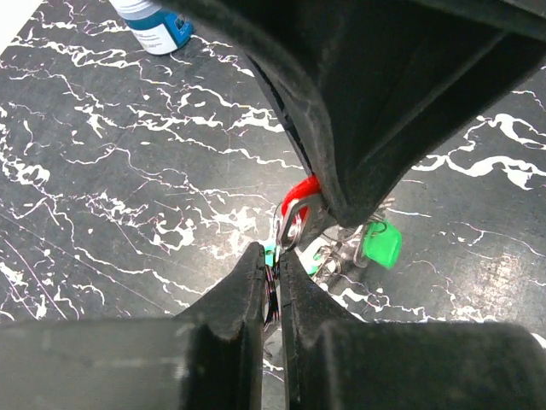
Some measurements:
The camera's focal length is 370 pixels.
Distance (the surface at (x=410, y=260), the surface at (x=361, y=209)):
18 centimeters
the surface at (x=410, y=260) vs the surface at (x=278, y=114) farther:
the surface at (x=410, y=260)
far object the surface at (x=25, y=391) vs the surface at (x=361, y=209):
the surface at (x=361, y=209)
